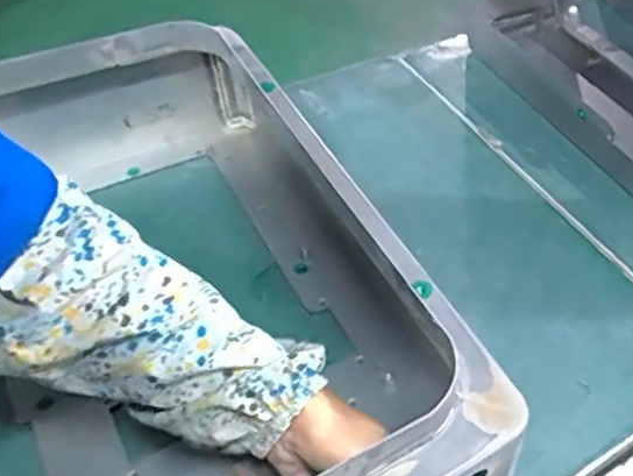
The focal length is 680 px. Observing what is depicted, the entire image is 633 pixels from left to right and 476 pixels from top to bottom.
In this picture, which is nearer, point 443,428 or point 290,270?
point 443,428

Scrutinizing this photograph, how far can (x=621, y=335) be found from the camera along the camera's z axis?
489 mm

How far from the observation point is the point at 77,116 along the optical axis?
65.5cm

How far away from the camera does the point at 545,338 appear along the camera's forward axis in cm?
50.0

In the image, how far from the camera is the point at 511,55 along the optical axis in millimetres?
678

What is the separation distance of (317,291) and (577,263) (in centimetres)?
21.3

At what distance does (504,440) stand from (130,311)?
0.20m

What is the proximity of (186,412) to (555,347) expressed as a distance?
26.2 centimetres

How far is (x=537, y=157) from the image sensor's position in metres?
0.63

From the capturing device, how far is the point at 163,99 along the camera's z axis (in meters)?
0.65

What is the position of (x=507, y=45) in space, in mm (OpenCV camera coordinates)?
(198, -199, 677)

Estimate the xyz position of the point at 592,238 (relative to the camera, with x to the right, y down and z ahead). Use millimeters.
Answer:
(238, 0, 553)

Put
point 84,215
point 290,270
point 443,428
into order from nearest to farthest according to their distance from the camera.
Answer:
point 443,428 → point 84,215 → point 290,270

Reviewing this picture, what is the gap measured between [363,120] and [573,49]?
0.850ft

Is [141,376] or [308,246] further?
[308,246]

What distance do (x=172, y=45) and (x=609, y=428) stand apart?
1.458 feet

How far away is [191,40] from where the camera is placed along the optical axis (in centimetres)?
57.9

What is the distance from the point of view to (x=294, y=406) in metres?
0.39

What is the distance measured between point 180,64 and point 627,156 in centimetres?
40.0

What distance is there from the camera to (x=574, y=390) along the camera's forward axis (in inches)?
18.37

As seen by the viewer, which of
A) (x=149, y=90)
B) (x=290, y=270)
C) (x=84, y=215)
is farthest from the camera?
(x=149, y=90)

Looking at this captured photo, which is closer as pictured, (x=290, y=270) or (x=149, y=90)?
(x=290, y=270)

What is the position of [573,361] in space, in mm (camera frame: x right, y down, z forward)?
(190, 92, 482)
